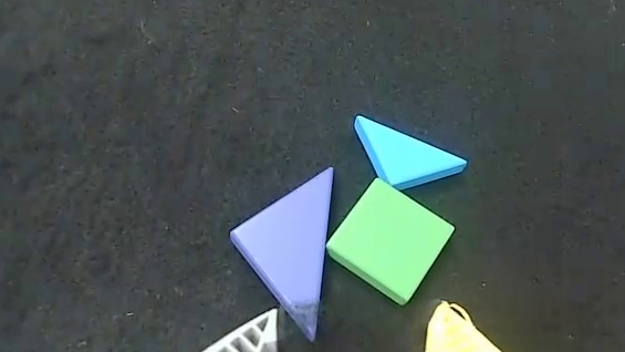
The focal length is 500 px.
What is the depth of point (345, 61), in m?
0.22
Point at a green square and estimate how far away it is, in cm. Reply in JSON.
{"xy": [391, 237], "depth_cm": 18.0}
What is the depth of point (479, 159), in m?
0.21
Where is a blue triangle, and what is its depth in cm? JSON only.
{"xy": [406, 154], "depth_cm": 19.5}
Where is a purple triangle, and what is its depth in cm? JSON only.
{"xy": [288, 244], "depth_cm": 17.6}
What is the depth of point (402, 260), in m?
0.18
